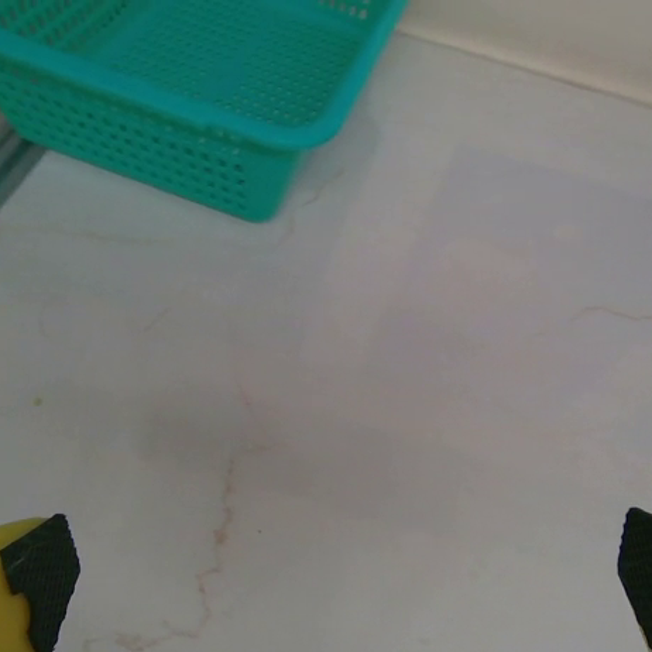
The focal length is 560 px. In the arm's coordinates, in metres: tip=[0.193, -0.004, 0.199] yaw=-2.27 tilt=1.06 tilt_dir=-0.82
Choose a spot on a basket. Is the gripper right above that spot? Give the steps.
Basket: pixel (141, 83)
Going straight down, the gripper lands at: (260, 648)
Offset right in the picture ≈ -0.086 m
Offset up in the picture ≈ 0.240 m
Picture right, in the arm's axes = (cos(yaw), sin(yaw)) = (cos(-2.27), sin(-2.27)) = (-0.644, -0.765)
Picture up, in the arm's axes = (-sin(yaw), cos(yaw)) = (0.765, -0.644)
Move = offset right × picture right + offset up × picture up = -0.086 × (-0.644, -0.765) + 0.240 × (0.765, -0.644) = (0.239, -0.089) m
Target = tip + move = (0.193, -0.004) + (0.239, -0.089) = (0.432, -0.093) m
Length of the move = √(0.239² + (-0.089)²) = 0.255 m
Lined up (within 0.02 m)? 0.255 ≥ 0.02, so no
